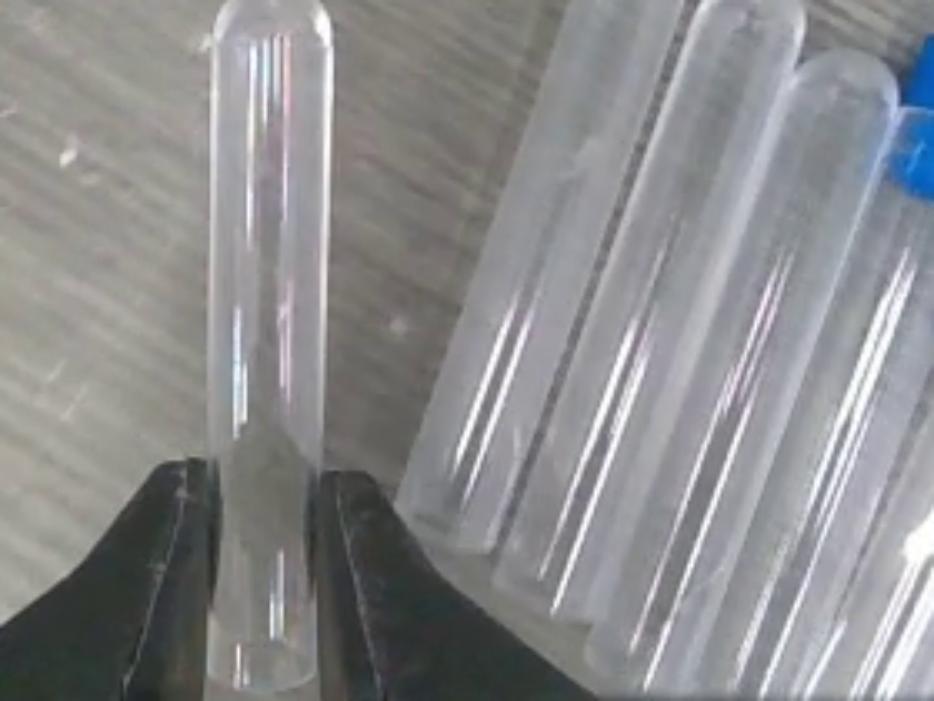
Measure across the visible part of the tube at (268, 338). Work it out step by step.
Real size ≈ 1.5 cm
Edge pixels: (207, 337), (324, 339)
Apparent size = √((324 − 207)² + (339 − 337)²) = 117 px
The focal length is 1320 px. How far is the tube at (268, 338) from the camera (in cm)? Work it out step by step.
Depth = focal length × real size ÷ apparent size = 1320 × 1.5 ÷ 117 = 16.9 cm
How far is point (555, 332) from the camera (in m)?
0.160
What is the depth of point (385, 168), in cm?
16.1
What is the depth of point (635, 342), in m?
0.157
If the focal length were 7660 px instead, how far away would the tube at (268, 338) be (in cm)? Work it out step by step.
Depth = focal length × real size ÷ apparent size = 7660 × 1.5 ÷ 117 = 98.2 cm
